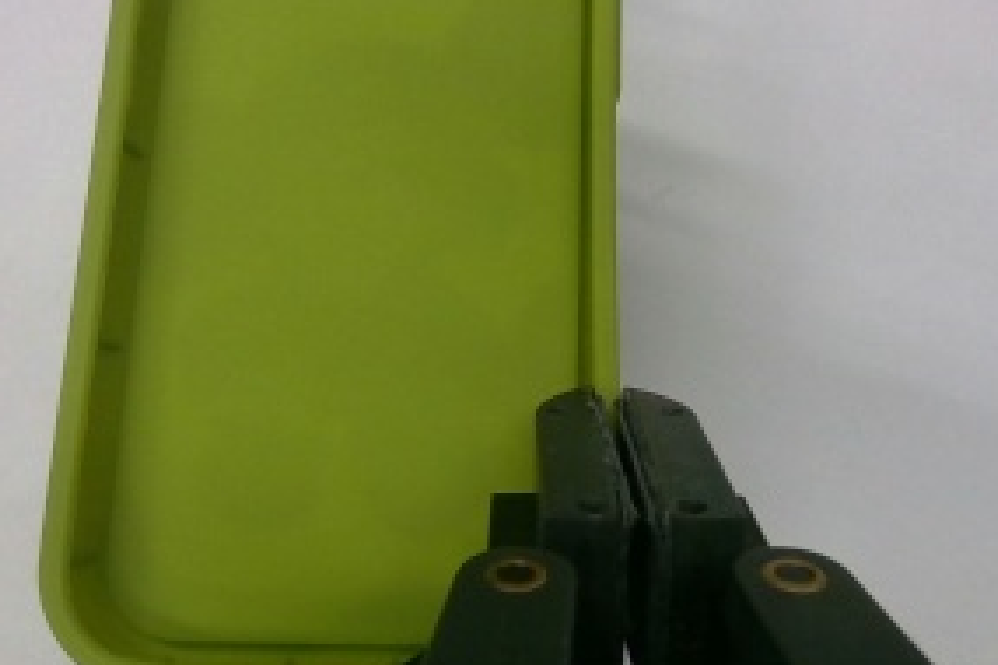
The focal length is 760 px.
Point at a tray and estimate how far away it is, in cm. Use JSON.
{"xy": [344, 292], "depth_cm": 10.4}
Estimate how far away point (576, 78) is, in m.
0.11
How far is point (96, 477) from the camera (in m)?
0.10
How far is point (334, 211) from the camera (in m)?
0.10
